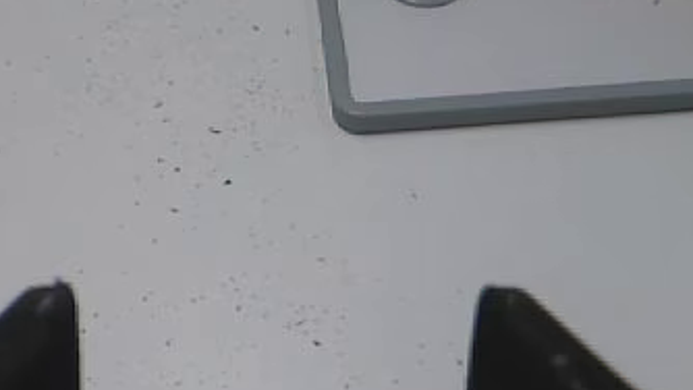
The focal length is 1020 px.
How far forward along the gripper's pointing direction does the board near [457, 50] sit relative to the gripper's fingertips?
~30.2 centimetres
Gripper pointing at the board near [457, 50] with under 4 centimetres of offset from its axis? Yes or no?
no
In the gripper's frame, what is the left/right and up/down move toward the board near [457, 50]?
right by 8.0 centimetres / down by 6.0 centimetres
